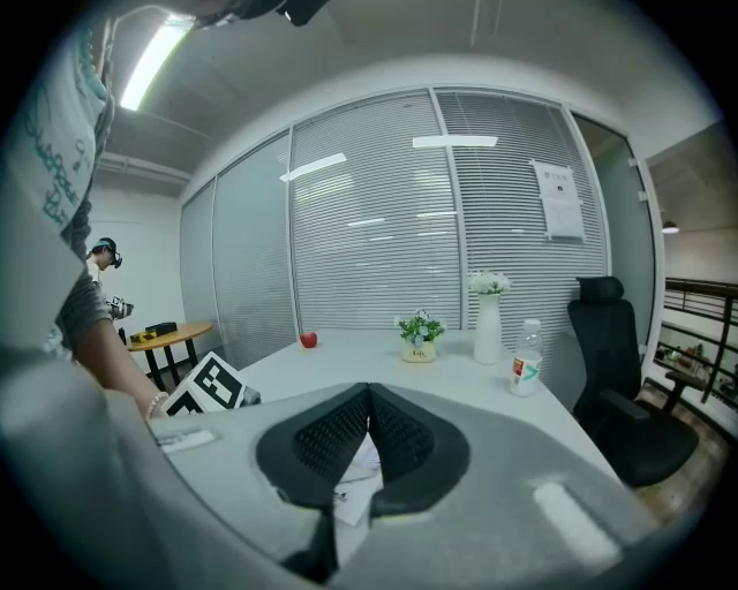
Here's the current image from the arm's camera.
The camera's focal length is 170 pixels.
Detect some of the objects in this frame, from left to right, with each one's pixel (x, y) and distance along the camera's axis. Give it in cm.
1. red apple: [308, 340]; 80.8 cm
2. potted plant: [420, 333]; 56.2 cm
3. white vase: [426, 353]; 58.9 cm
4. white vase: [488, 348]; 50.8 cm
5. potted plant: [488, 286]; 48.3 cm

